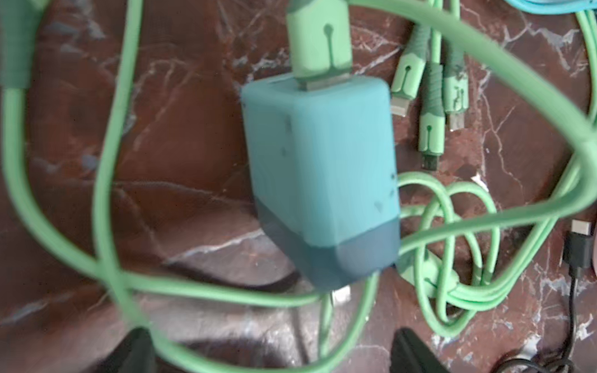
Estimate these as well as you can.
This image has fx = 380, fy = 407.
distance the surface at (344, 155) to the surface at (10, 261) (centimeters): 8.8
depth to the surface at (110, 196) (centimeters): 10.3
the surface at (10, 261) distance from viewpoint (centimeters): 9.5
